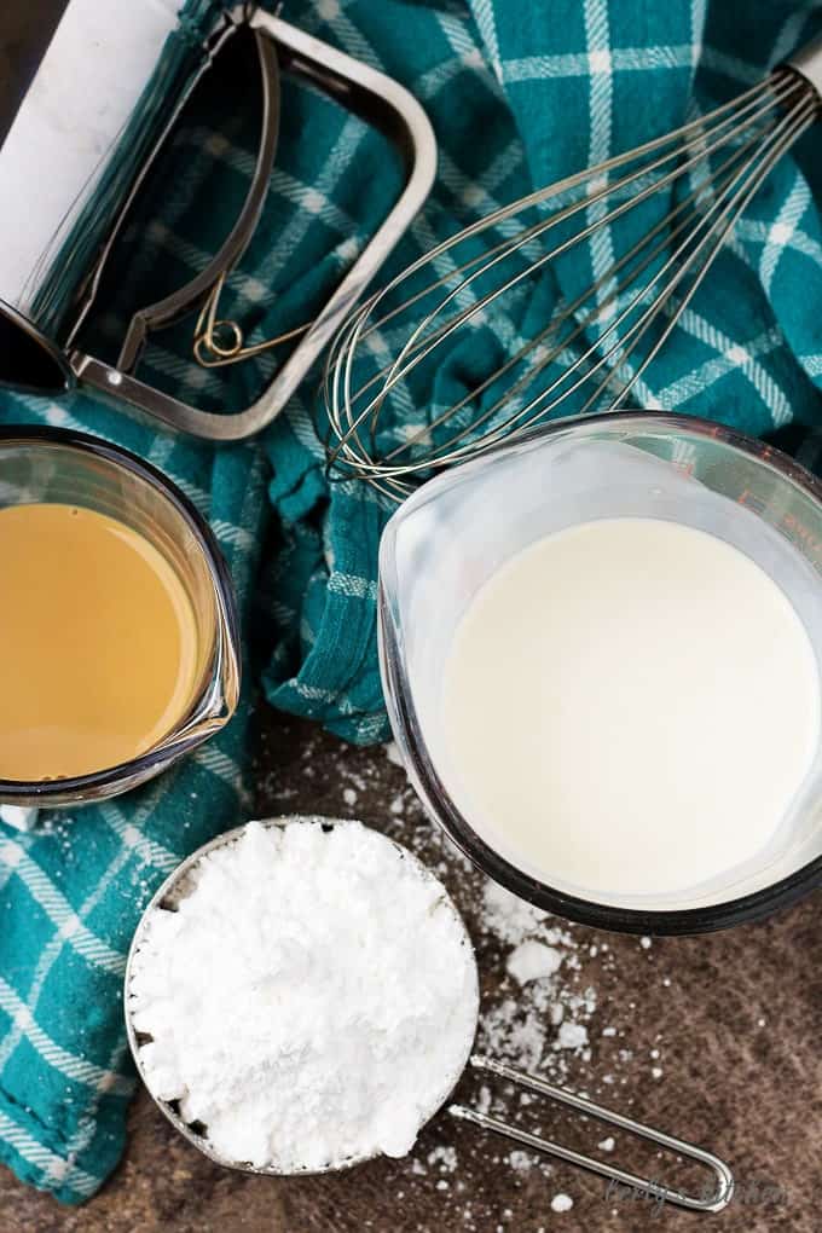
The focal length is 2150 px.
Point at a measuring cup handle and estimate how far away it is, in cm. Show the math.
Location: (598, 1165)
Edge pixels: (470, 1064), (730, 1194)
Apparent span = √((730 − 470)² + (1194 − 1064)²) = 291 px
Real span ≈ 7.0 cm
Depth = focal length × real span ÷ apparent span = 2150 × 7.0 ÷ 291 = 51.7 cm
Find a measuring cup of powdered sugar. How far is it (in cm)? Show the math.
Location: (326, 1008)
Edge pixels: (144, 920), (725, 1200)
Apparent span = √((725 − 144)² + (1200 − 920)²) = 645 px
Real span ≈ 15.0 cm
Depth = focal length × real span ÷ apparent span = 2150 × 15.0 ÷ 645 = 50.0 cm
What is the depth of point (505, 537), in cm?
48.8
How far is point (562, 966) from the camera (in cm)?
53.2
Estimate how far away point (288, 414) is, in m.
0.524
